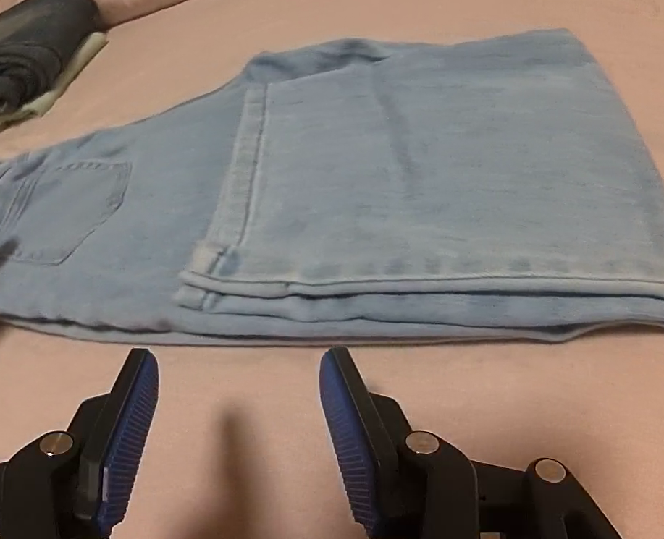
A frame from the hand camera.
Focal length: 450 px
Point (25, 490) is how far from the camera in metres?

0.054 m

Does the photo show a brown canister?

no

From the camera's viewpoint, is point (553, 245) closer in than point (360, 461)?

no

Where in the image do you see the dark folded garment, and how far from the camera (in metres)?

(27, 52), 0.367 m

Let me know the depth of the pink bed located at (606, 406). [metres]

0.119 m

